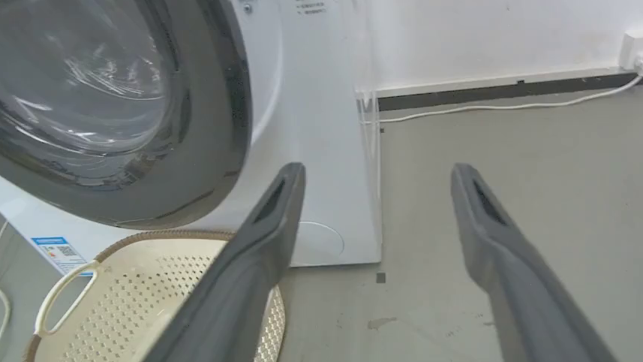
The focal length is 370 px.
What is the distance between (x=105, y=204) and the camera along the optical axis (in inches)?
20.54

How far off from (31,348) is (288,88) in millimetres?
456

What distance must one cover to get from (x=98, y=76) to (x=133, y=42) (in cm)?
8.3

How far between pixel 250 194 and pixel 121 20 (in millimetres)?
270

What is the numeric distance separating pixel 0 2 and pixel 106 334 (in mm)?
476

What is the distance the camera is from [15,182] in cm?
54.3

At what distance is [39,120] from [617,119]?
3.767ft

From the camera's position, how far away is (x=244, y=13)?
0.399 meters

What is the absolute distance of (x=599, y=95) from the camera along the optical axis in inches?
34.98

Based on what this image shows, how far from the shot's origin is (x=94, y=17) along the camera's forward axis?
0.443m

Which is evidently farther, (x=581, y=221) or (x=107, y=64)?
(x=581, y=221)

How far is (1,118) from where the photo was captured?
19.60 inches

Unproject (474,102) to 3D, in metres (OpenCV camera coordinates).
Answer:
(0.429, -0.221, 0.981)

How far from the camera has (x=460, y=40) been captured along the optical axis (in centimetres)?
88.7

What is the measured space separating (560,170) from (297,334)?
2.049ft

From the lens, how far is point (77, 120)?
1.709 feet

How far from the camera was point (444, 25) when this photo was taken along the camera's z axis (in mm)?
870

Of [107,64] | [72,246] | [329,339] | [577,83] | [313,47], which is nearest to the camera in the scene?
[313,47]

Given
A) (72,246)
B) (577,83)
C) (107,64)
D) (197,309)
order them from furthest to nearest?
(577,83), (72,246), (107,64), (197,309)

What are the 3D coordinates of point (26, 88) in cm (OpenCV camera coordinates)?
(-38.8, -12.2, 51.1)

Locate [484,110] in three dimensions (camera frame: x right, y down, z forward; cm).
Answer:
(44.8, -19.4, 96.2)

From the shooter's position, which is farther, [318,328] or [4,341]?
[4,341]

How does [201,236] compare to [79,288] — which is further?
[79,288]
